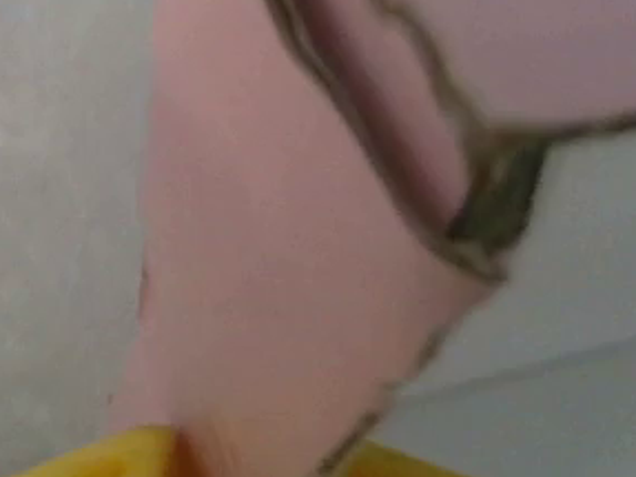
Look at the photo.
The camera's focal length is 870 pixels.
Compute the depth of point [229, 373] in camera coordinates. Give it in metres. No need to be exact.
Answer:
0.08 metres.
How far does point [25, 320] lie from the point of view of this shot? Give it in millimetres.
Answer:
160 millimetres.
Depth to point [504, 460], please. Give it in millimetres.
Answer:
179 millimetres.
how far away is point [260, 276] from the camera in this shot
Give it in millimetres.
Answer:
73 millimetres.
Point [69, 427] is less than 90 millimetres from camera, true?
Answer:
No.
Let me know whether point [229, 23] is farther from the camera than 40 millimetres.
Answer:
Yes.
